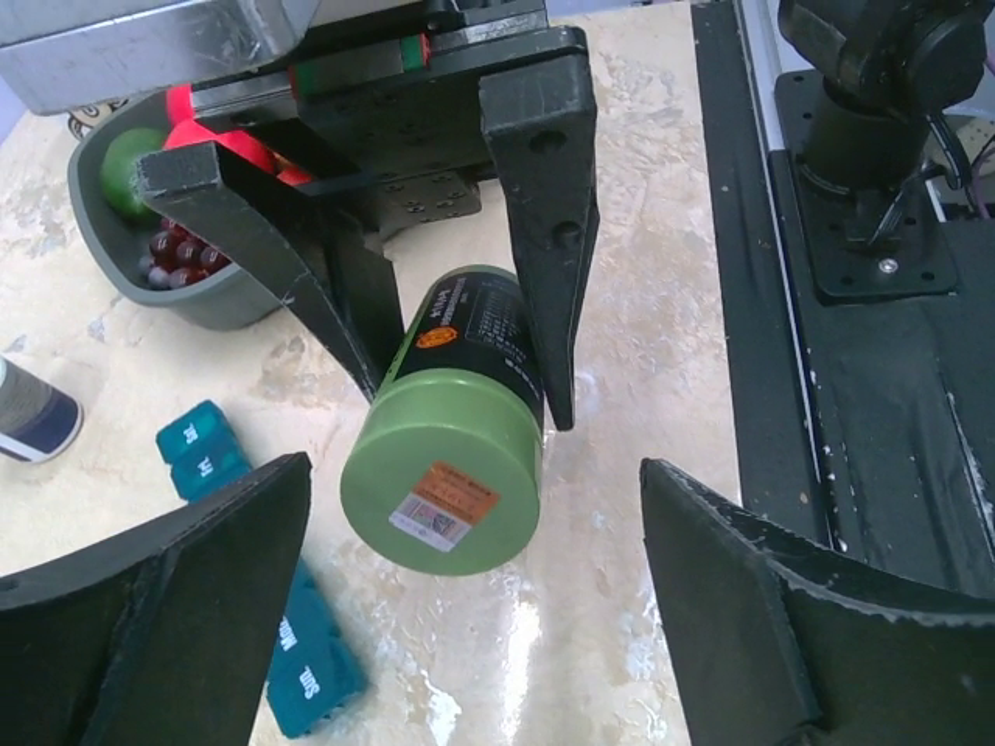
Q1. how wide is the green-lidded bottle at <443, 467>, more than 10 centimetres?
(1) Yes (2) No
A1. 2

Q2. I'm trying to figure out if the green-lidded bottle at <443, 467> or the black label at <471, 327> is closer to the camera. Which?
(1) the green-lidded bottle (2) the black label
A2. 1

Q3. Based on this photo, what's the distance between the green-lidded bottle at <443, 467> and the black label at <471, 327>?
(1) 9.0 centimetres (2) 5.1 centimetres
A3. 2

